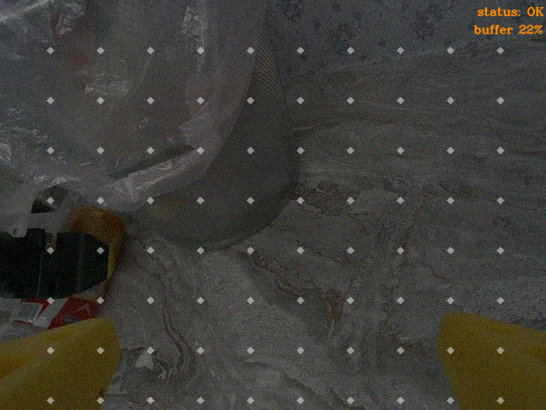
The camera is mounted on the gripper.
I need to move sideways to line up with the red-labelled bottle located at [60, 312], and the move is 222 mm left.
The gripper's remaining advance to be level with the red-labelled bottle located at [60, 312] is 193 mm.
